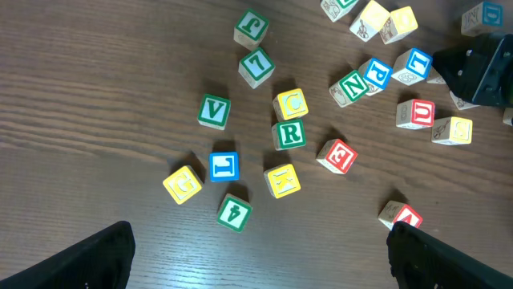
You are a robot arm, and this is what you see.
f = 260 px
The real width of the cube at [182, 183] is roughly 3.2 cm.
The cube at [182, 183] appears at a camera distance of 27.1 cm.
